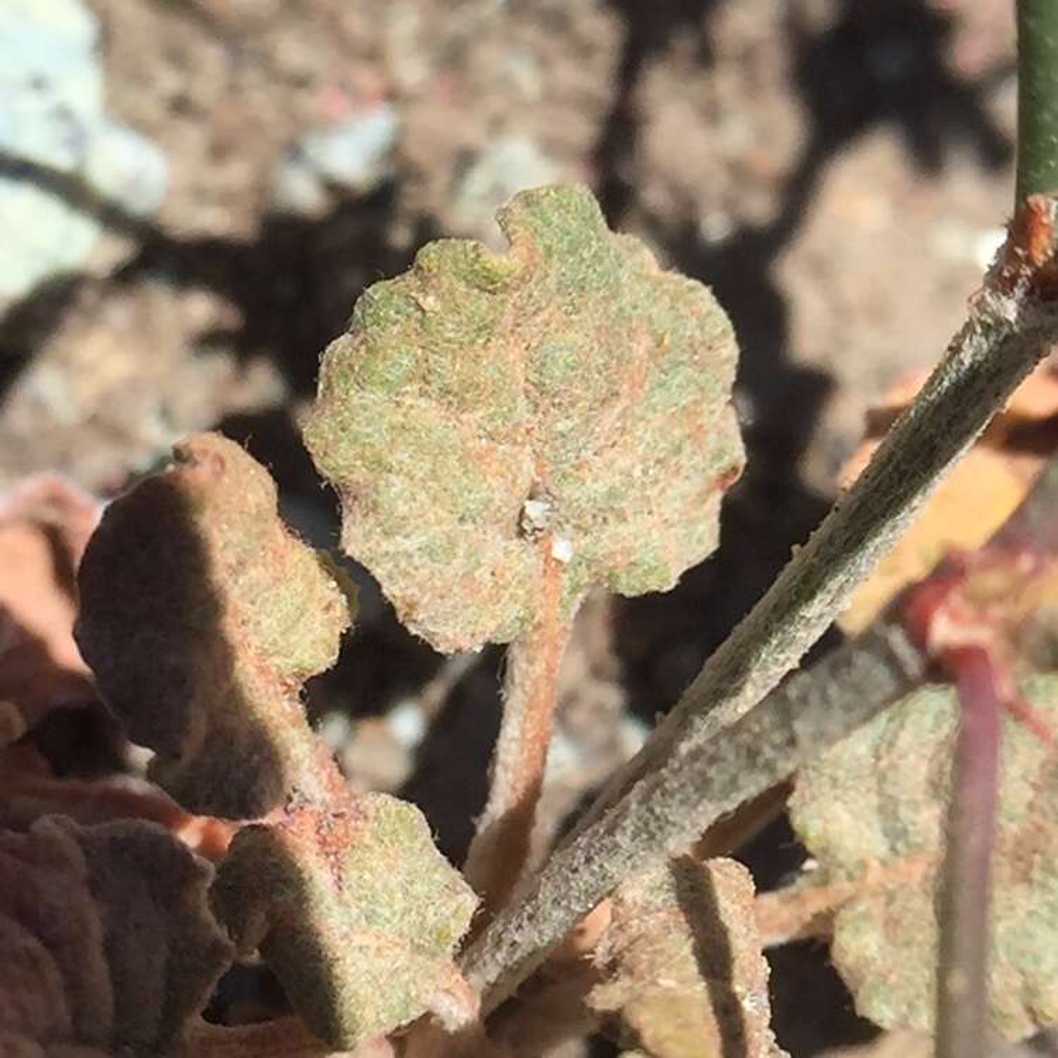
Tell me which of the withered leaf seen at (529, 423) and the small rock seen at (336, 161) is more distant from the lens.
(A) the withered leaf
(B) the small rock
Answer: (B) the small rock
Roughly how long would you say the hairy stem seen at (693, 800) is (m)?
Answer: 0.016 m
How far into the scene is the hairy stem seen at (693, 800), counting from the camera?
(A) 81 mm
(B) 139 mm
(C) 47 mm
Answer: (A) 81 mm
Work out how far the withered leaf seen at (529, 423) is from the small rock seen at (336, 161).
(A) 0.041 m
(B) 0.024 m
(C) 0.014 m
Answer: (A) 0.041 m
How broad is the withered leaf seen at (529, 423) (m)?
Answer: 0.014 m
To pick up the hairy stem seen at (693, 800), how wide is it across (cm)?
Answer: 0.2 cm
